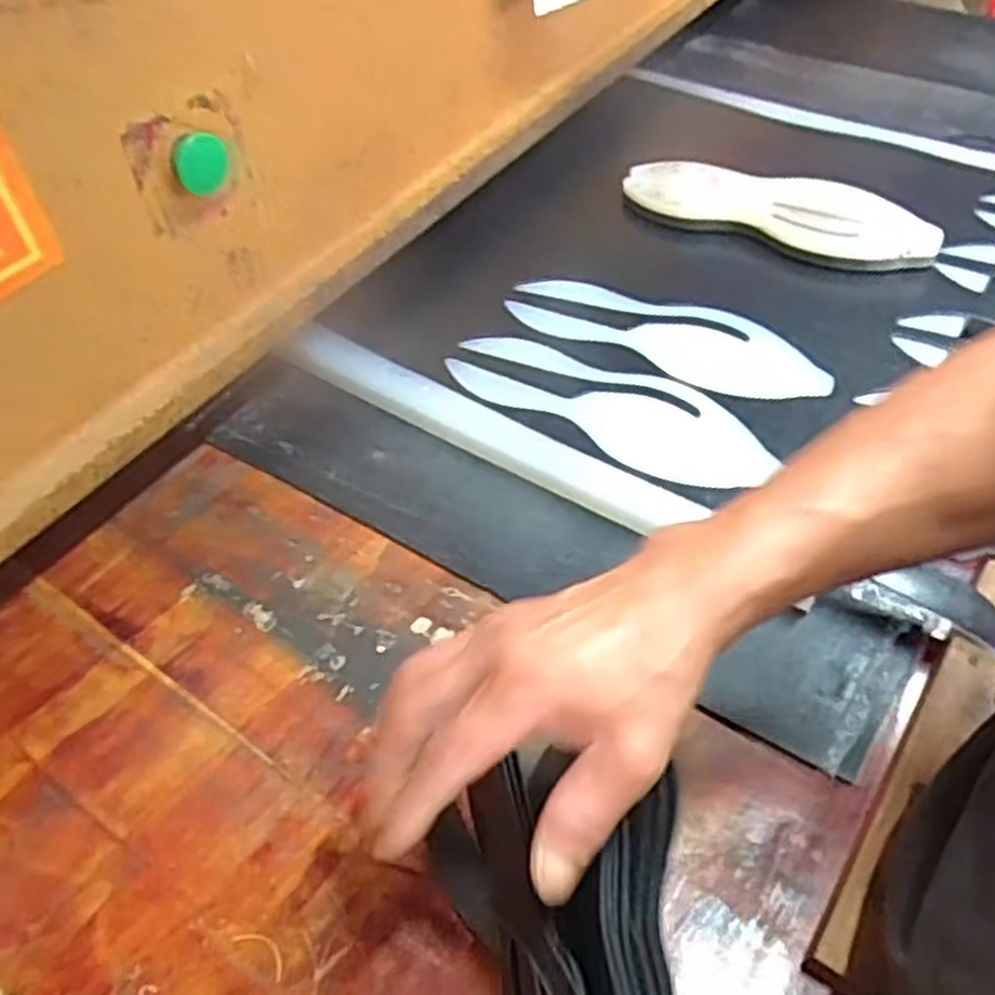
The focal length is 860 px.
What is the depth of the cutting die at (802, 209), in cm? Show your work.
Edge pixels: (626, 173), (939, 251)
Real span ≈ 30.3 cm
Span in pixels = √((939 − 626)² + (251 − 173)²) = 323 px
Depth = focal length × real span / span in pixels = 860 × 30.3 / 323 = 80.7 cm
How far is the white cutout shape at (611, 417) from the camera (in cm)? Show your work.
Edge pixels: (447, 357), (777, 468)
Real span ≈ 27.6 cm
Span in pixels = √((777 − 447)² + (468 − 357)²) = 348 px
Depth = focal length × real span / span in pixels = 860 × 27.6 / 348 = 68.2 cm
